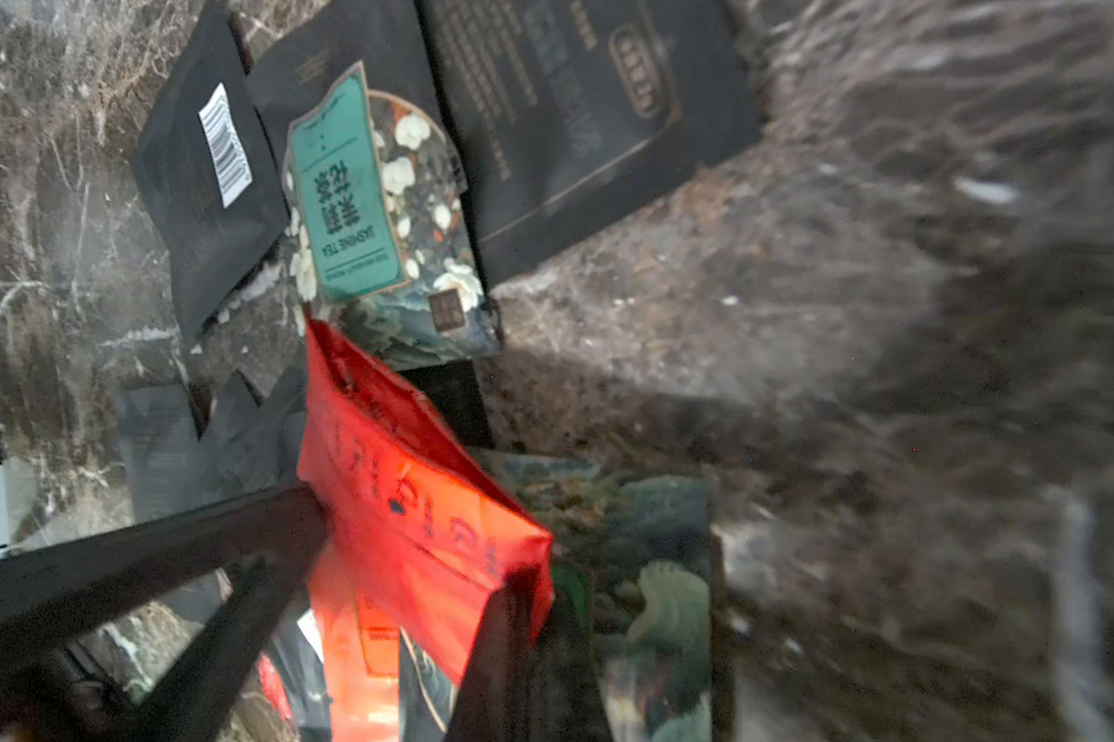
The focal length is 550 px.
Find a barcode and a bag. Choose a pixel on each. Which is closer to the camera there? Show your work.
Barcode: at (233, 175), depth ≈ 17.5 cm
Bag: at (590, 77), depth ≈ 9.5 cm
Compare the depths: 9.5 < 17.5
Closer: bag
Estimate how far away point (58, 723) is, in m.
0.092
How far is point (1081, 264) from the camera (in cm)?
6.6
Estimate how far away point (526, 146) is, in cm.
10.6
